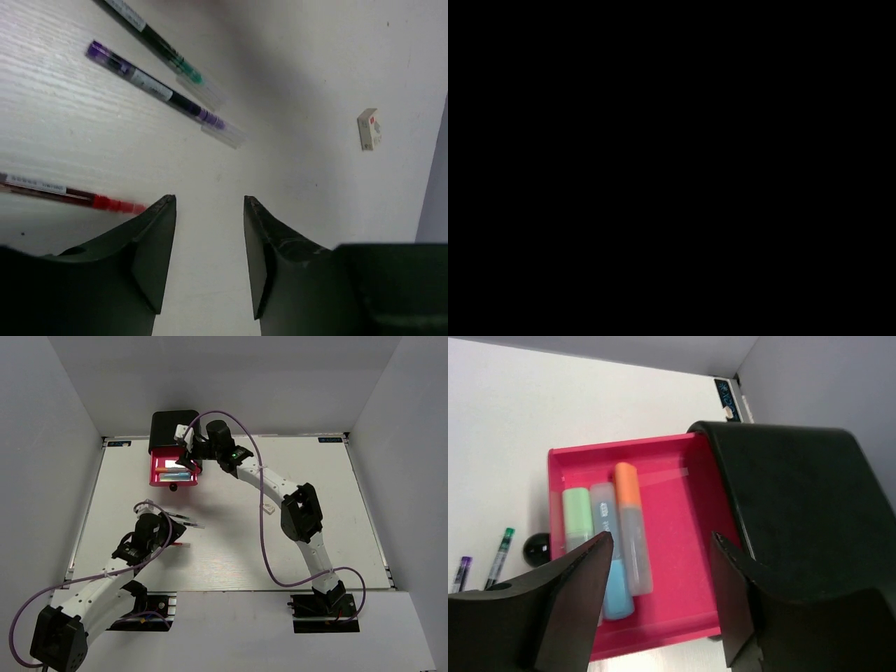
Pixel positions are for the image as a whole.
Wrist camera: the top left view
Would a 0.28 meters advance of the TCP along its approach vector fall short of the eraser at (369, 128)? No.
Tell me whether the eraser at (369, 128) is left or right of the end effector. Right.
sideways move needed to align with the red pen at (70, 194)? 0.085 meters to the left.
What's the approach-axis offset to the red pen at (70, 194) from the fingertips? 0.012 meters.
